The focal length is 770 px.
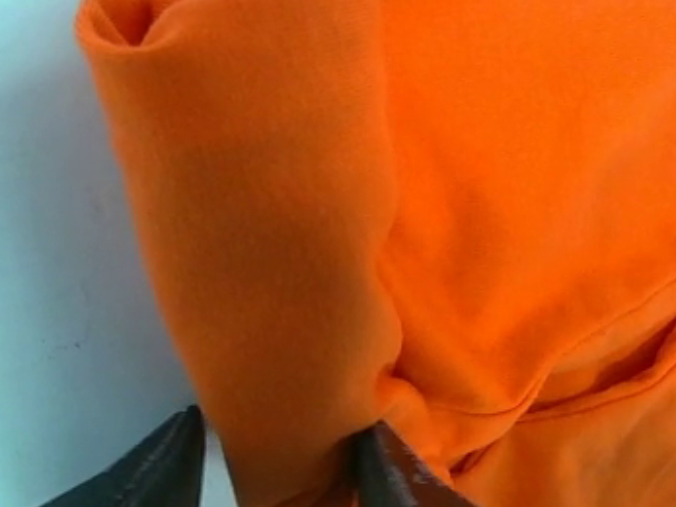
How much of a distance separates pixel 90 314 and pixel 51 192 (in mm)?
23

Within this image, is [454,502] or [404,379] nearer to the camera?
[454,502]

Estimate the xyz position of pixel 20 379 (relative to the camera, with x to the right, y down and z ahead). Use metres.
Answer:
(-0.056, 0.022, 0.129)

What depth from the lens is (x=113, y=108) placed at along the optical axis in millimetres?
115

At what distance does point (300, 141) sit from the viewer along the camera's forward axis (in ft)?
0.40

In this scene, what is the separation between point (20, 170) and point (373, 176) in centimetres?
5.6

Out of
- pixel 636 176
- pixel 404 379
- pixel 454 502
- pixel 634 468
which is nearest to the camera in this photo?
pixel 454 502

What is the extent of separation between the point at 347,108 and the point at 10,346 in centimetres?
6.9

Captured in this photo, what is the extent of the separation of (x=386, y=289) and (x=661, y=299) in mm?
81

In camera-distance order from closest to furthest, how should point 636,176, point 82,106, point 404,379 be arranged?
point 82,106 < point 404,379 < point 636,176

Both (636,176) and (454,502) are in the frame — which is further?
(636,176)

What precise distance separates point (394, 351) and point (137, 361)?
0.157 feet

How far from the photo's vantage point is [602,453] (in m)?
0.20

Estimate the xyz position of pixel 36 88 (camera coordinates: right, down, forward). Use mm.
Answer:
(-46, -25, 117)

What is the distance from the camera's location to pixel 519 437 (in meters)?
0.18

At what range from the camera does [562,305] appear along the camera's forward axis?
175mm

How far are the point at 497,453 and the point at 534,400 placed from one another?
0.051 ft

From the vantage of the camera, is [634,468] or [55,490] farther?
[634,468]

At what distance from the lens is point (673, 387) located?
0.20m

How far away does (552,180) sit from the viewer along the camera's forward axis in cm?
16.4

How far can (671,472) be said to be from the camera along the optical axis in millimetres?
215

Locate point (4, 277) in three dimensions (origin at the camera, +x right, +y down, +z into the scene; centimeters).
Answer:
(-5.5, 0.4, 12.3)

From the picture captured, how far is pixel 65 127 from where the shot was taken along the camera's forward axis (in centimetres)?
12.0
